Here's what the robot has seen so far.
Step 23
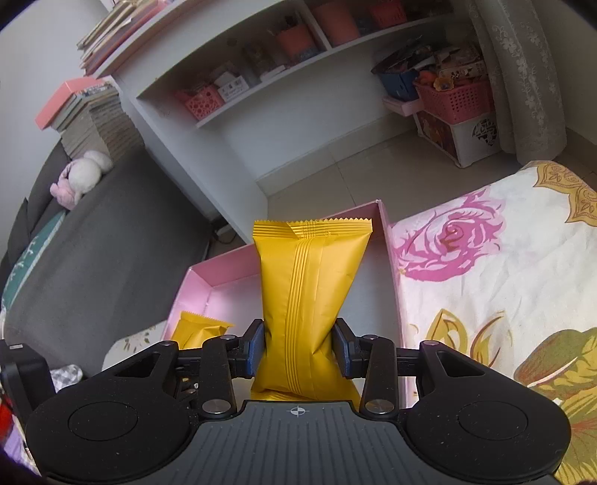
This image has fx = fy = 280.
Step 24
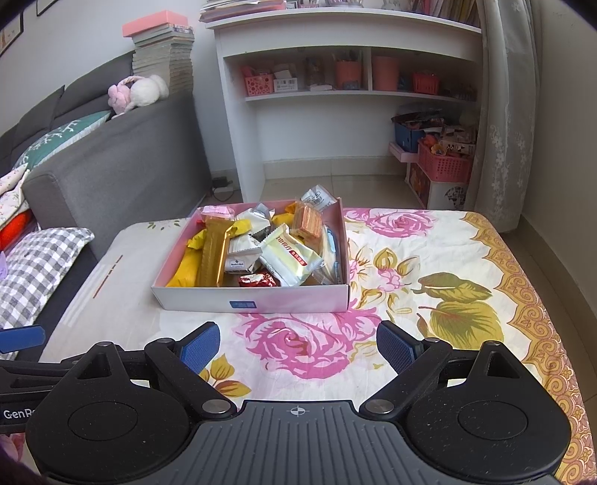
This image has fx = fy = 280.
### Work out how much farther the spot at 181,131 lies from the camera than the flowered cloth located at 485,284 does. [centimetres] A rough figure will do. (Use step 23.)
49 centimetres

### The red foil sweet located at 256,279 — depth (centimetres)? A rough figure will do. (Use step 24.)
33 centimetres

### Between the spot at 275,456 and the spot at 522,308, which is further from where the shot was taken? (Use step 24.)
the spot at 522,308

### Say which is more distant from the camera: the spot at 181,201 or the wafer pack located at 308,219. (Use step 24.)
the spot at 181,201

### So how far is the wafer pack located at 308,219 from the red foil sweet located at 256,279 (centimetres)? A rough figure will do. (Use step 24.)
10 centimetres

